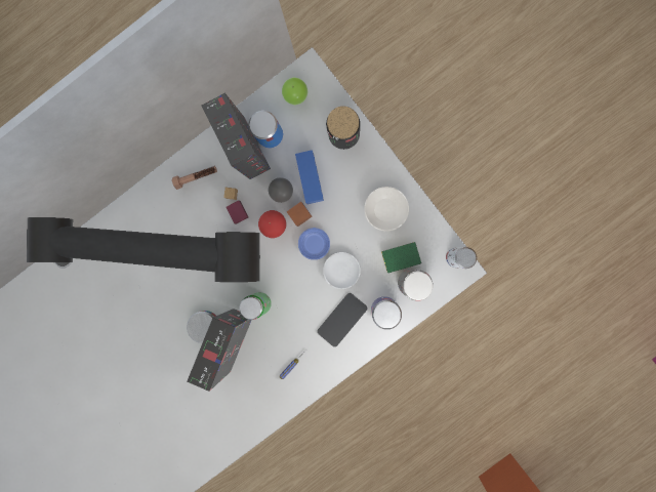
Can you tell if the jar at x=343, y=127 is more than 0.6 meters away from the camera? yes
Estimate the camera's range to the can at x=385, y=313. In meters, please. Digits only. 1.2
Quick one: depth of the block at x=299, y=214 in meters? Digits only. 1.3
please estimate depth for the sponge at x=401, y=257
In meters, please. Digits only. 1.3
